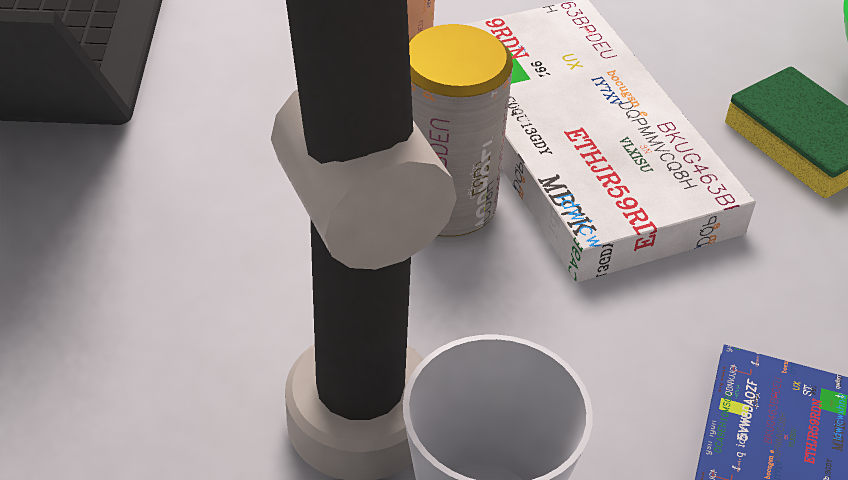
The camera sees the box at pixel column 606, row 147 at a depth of 82 cm.
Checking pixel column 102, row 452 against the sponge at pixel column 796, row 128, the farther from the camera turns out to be the sponge at pixel column 796, row 128.
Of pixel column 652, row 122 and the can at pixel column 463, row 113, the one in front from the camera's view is the can at pixel column 463, row 113.
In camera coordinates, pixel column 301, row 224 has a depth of 80 cm.
